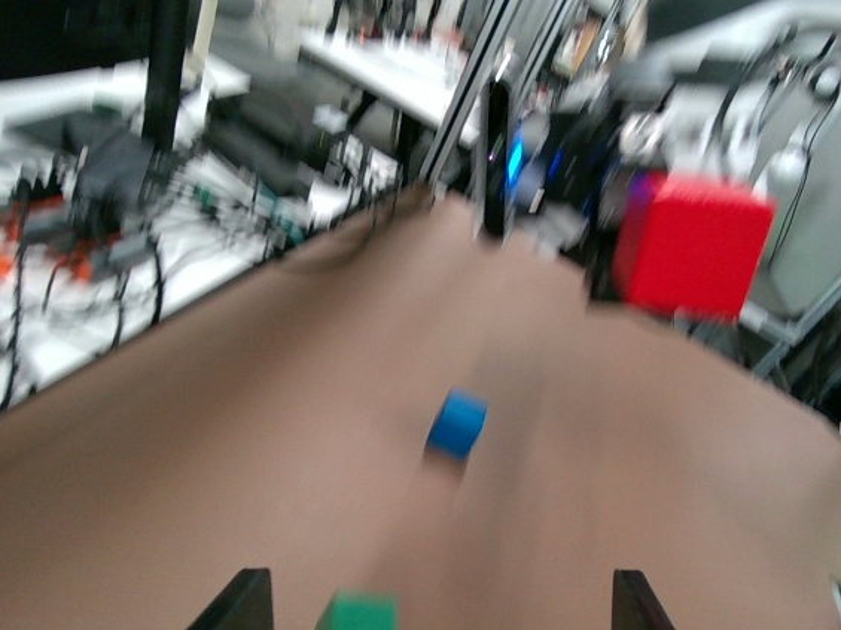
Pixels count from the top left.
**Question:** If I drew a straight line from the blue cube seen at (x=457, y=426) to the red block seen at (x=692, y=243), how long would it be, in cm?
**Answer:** 41.4

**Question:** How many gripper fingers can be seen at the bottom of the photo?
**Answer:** Two.

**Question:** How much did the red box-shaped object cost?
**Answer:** The photo can't show what the red object cost.

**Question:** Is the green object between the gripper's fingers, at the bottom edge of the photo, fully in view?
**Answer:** No, it's cut off.

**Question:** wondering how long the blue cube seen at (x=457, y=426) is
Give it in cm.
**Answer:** 7.1

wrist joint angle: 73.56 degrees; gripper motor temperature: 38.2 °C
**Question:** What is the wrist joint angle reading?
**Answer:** The wrist joint angle is 73.56 degrees.

